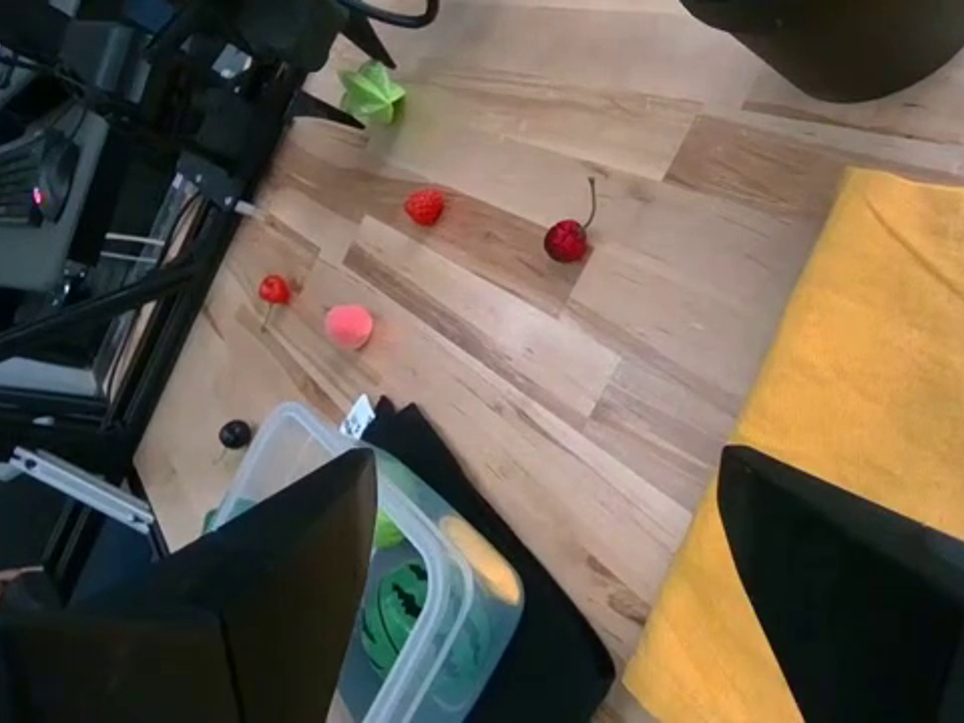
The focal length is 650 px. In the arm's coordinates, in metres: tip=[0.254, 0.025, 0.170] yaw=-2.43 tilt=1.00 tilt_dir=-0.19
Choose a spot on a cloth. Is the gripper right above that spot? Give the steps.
Cloth: pixel (938, 392)
Where the gripper would land: (877, 545)
Offset right in the picture ≈ 0.031 m
Offset up in the picture ≈ 0.048 m
Picture right, in the arm's axes = (cos(yaw), sin(yaw)) = (cos(-2.43), sin(-2.43)) = (-0.757, -0.653)
Picture up, in the arm's axes = (-sin(yaw), cos(yaw)) = (0.653, -0.757)
Move = offset right * picture right + offset up * picture up = 0.031 * (-0.757, -0.653) + 0.048 * (0.653, -0.757) = (0.008, -0.057) m
Target = tip + move = (0.254, 0.025) + (0.008, -0.057) = (0.262, -0.032) m
Distance to move = sqrt(0.008^2 + (-0.057)^2) = 0.058 m
Lined up (within 0.02 m)? 0.058 >= 0.02, so no
